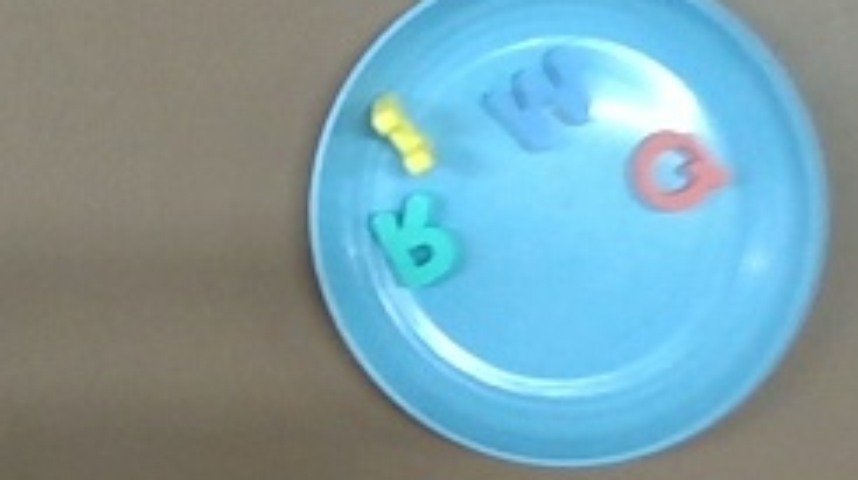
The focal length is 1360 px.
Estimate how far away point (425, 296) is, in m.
0.548
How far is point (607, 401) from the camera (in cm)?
54.1
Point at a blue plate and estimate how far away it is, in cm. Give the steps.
Location: (593, 341)
Opposite edges: (309, 211), (828, 211)
Span in pixels = 828 - 309 = 519 px
True span ≈ 20.0 cm
Distance = focal length * true span / span in pixels = 1360 * 20.0 / 519 = 52.4 cm
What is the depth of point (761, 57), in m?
0.520
